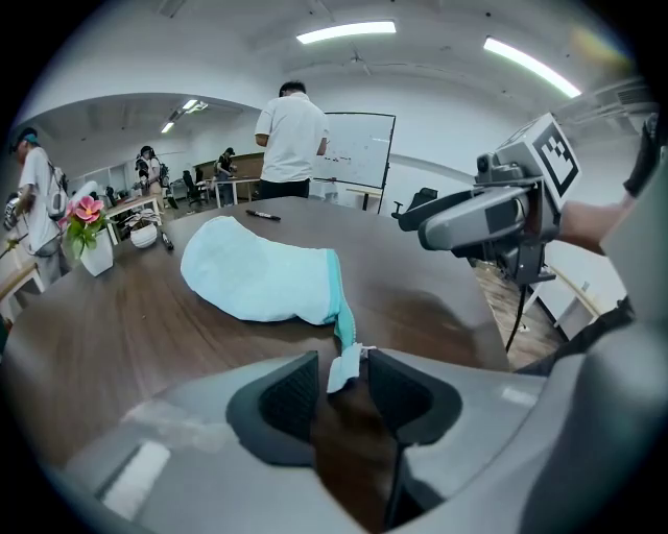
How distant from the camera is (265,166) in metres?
0.89

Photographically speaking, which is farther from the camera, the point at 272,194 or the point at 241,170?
the point at 241,170

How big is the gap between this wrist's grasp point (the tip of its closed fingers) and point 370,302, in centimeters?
7.2

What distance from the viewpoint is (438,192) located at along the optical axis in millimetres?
2254

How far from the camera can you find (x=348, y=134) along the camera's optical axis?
1.50 metres

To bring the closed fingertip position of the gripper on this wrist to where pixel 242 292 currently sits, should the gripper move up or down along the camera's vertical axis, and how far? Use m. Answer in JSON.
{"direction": "up", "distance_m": 0.035}

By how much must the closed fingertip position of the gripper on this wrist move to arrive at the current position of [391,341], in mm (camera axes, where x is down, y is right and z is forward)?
(9, 40, 23)

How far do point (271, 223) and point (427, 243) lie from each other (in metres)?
0.36

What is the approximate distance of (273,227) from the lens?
0.34 m

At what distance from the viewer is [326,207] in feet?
1.99

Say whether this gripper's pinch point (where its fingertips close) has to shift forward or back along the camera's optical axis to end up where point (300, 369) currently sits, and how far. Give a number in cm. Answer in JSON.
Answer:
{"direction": "back", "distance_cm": 3.1}

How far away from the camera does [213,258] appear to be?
0.13 m

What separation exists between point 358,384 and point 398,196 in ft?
9.92

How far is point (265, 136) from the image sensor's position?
78.3cm

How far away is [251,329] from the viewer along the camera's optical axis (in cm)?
12.3

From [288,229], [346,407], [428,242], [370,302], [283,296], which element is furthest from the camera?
[288,229]

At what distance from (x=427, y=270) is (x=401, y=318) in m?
0.14

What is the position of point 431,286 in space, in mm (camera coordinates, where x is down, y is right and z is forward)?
(21, 139, 218)

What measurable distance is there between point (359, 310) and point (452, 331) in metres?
0.11

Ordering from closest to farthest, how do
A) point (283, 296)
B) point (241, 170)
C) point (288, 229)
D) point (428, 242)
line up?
point (428, 242) → point (283, 296) → point (288, 229) → point (241, 170)

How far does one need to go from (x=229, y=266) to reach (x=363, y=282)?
0.521ft

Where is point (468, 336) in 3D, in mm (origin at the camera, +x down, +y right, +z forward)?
(72, 145, 140)

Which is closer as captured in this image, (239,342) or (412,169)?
(239,342)

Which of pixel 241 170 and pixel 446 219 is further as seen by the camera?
pixel 241 170

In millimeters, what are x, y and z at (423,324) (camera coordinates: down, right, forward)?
(56, 90, 153)

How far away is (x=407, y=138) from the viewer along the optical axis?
6.605ft

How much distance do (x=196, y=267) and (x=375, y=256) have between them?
25.6 centimetres
